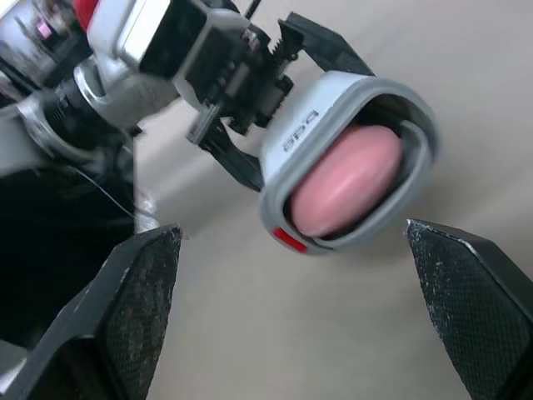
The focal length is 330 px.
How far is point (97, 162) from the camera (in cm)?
32.4
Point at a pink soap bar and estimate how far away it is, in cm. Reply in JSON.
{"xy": [352, 177], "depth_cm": 11.3}
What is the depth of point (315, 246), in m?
0.133
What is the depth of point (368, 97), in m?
0.116
